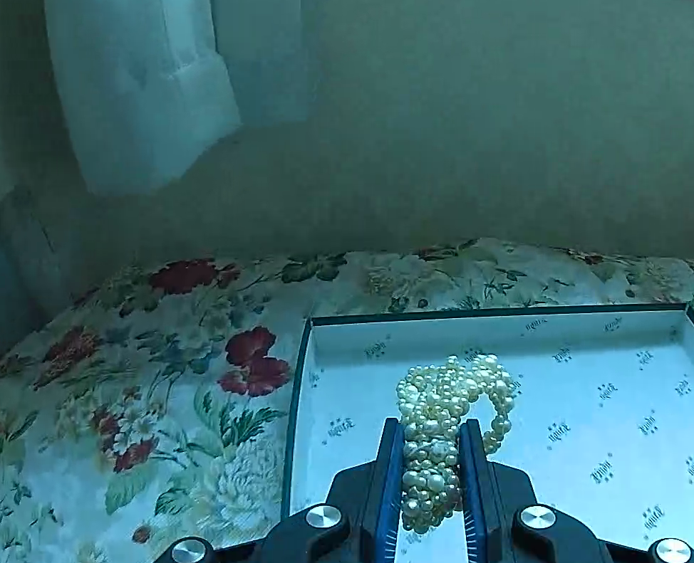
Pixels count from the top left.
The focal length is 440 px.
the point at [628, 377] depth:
288 millimeters
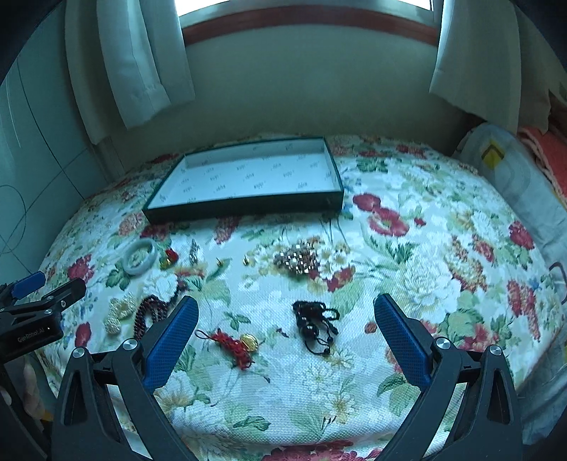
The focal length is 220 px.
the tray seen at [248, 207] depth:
309 millimeters
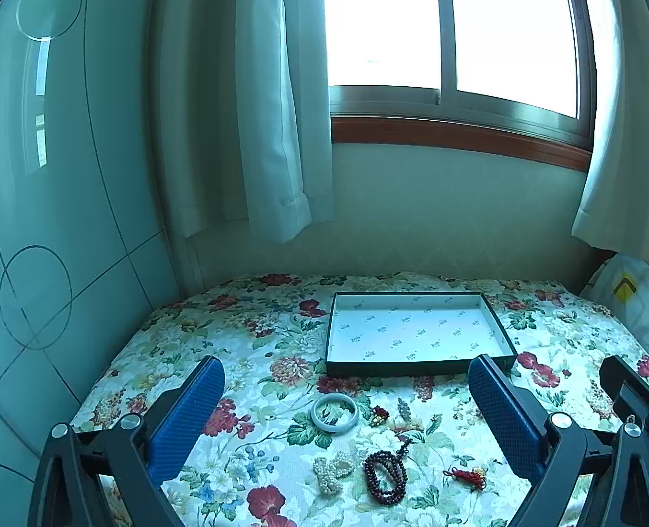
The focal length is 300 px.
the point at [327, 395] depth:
413 millimeters
